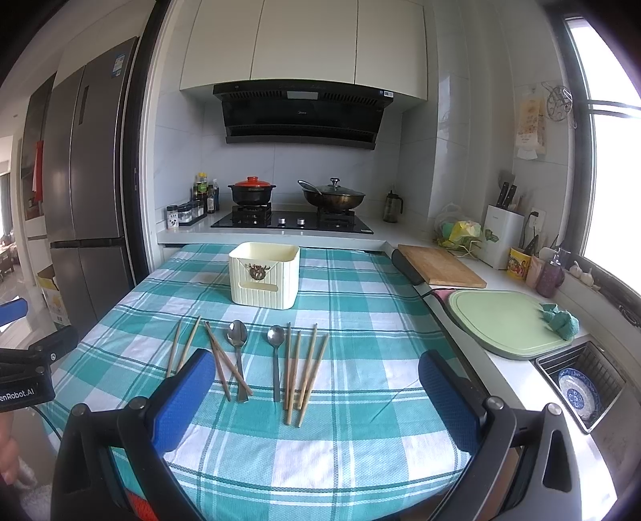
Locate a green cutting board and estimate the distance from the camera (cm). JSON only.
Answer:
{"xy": [504, 321], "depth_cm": 44.3}

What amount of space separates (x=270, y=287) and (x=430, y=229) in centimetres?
87.2

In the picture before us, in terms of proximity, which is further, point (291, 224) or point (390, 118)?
point (390, 118)

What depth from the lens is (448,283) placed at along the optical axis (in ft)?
2.020

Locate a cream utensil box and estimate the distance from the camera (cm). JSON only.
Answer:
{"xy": [264, 275], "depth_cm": 55.6}

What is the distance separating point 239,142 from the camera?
1322 millimetres

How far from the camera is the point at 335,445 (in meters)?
0.279

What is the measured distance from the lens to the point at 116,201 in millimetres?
810

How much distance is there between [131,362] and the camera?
1.174 feet

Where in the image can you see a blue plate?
(579,393)

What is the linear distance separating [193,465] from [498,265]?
3.667 feet

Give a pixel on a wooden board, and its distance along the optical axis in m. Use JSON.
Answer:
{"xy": [440, 265], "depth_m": 0.736}

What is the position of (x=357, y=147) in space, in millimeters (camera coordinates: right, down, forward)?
(248, -766, 1299)

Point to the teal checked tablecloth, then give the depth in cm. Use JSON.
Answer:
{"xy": [360, 433], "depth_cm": 29.9}

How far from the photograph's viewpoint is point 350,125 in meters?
1.179

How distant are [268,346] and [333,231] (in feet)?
2.374

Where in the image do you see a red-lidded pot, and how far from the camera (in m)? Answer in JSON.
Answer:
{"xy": [251, 189], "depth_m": 1.134}

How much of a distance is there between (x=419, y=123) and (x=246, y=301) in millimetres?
1234

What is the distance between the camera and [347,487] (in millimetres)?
220

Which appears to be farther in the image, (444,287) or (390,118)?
(390,118)

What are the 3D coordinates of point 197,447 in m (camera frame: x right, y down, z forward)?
(-0.160, 0.230, 0.244)

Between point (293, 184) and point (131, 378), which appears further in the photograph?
point (293, 184)

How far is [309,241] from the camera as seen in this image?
1007mm
